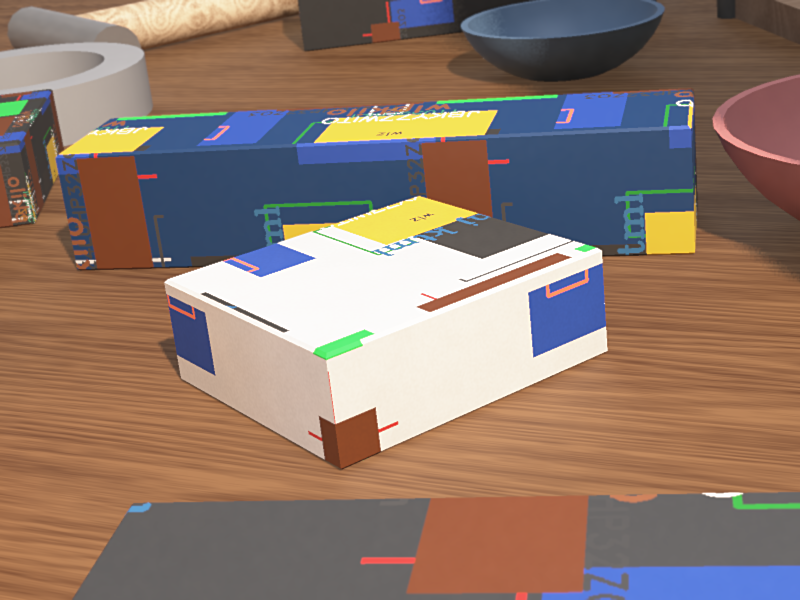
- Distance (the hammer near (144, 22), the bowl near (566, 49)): 10.7in
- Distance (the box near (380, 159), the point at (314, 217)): 1.1in
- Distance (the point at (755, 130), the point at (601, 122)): 2.3in
